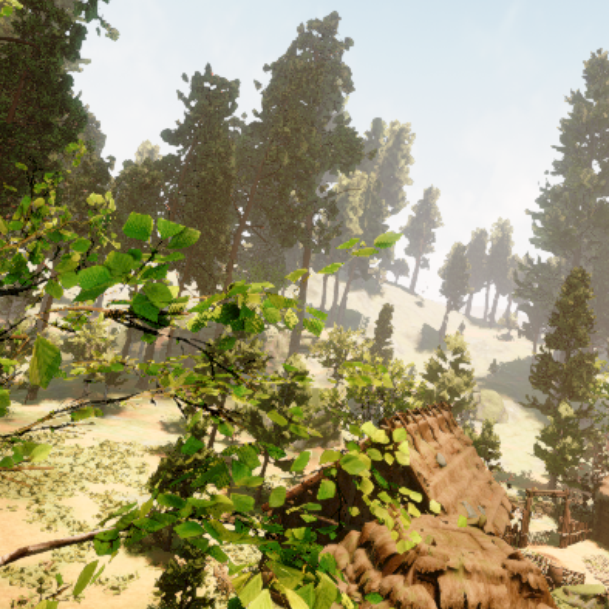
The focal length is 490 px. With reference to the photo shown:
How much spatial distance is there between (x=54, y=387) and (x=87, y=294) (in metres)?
55.9

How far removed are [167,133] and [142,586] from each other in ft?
158

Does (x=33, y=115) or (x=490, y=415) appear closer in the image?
(x=33, y=115)

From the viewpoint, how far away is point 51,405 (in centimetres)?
4472

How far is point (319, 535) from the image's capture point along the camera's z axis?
67.0 feet

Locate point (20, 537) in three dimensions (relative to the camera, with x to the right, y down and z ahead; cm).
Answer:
(-1206, 982, 2296)

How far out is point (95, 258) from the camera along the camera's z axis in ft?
35.4

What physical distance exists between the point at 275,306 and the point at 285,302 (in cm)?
10

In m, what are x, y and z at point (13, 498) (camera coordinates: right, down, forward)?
(-14.22, 9.37, 26.22)

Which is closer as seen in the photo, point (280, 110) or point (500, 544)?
point (500, 544)

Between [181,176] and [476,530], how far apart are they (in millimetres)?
50484

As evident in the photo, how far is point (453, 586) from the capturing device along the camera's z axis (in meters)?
11.7

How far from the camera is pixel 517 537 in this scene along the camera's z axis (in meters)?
34.3

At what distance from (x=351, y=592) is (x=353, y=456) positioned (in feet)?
30.7

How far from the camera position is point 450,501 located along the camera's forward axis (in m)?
19.5

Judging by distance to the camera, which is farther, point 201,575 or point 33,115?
point 33,115

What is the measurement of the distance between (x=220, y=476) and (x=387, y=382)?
2.45 metres

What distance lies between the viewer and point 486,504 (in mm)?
23308

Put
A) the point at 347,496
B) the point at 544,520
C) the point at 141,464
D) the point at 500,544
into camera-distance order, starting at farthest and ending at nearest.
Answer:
the point at 544,520 > the point at 141,464 > the point at 347,496 > the point at 500,544

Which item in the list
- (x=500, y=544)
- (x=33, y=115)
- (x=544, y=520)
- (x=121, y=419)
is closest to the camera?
(x=500, y=544)

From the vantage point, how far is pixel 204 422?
2416 centimetres

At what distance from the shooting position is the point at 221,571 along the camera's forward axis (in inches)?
855

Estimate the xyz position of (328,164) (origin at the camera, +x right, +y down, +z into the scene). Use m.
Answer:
(3.37, -19.06, 65.11)
